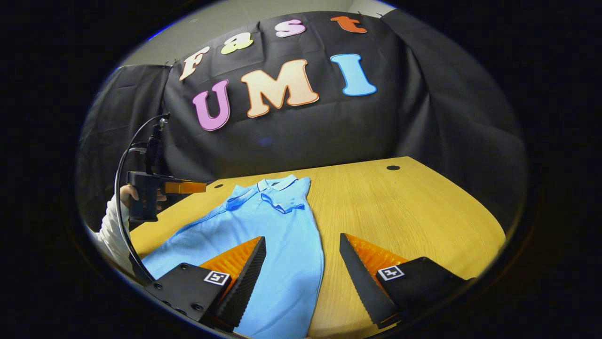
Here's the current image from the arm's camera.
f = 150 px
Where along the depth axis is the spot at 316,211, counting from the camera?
Its depth is about 34.2 centimeters.
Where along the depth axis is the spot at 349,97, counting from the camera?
Its depth is about 58.0 centimeters.
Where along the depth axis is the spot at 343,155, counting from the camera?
Its depth is about 68.6 centimeters.
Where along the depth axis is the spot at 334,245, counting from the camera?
Its depth is about 22.2 centimeters.
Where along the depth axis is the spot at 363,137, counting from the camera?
Its depth is about 63.7 centimeters.
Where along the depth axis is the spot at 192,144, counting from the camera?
Its depth is about 76.1 centimeters.
